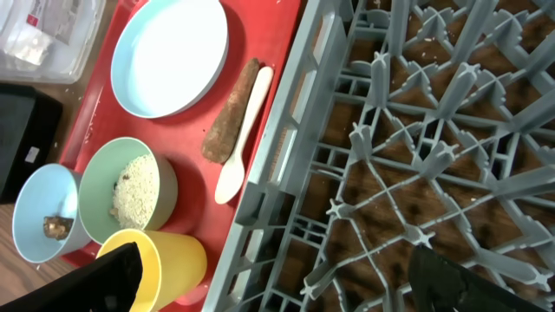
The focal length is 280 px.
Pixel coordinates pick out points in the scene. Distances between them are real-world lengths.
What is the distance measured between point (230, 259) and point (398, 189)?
15.5cm

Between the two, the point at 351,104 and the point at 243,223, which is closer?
the point at 243,223

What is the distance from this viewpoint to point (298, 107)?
0.753 ft

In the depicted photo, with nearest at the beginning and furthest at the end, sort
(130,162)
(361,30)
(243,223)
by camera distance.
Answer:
(243,223)
(361,30)
(130,162)

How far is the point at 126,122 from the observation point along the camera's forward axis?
38.5 cm

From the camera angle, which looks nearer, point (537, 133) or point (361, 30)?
point (537, 133)

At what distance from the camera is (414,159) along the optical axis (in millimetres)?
236

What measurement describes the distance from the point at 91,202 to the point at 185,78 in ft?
0.614

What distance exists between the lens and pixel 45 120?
42.1 cm

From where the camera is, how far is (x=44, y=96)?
1.367 ft

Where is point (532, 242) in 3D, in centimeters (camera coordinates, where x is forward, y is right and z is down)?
(18.8, 17.4, 5.9)

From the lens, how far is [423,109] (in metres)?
0.241

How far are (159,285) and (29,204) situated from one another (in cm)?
26.1

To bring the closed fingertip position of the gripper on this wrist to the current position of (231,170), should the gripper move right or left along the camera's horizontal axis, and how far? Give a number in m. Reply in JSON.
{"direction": "left", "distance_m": 0.046}

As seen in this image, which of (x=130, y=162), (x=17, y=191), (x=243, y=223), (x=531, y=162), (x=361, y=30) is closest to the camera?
(x=243, y=223)

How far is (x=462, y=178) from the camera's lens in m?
0.227

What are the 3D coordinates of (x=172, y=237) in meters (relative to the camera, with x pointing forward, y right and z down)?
(0.274, -0.100, 0.080)

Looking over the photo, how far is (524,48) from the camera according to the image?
23.3 centimetres

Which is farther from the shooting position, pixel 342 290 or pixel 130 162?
pixel 130 162

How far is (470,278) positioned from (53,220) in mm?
440

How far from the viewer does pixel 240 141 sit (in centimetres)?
29.9

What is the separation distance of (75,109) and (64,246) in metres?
0.225

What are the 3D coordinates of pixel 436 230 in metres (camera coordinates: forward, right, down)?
(0.229, 0.133, 0.062)

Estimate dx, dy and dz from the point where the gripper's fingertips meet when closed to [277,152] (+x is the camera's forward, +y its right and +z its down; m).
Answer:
(0.128, 0.002, -0.037)

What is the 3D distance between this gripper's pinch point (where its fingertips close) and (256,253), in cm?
13.4

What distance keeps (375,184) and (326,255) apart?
77 mm

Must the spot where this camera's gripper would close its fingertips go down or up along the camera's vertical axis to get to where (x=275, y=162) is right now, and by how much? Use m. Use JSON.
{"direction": "up", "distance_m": 0.029}
